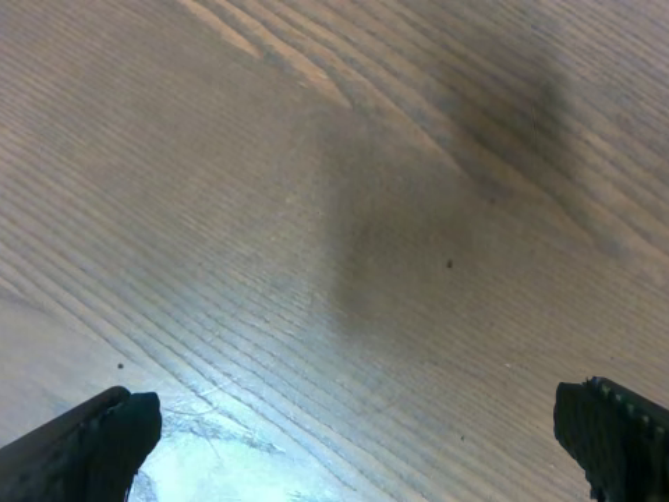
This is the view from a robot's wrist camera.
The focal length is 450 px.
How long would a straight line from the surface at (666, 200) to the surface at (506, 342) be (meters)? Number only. 0.13
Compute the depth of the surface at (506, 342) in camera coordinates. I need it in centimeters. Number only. 24
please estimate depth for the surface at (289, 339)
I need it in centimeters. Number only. 24
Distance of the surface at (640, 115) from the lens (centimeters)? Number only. 26
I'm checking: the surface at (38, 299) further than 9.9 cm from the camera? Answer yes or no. Yes
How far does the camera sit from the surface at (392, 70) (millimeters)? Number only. 262
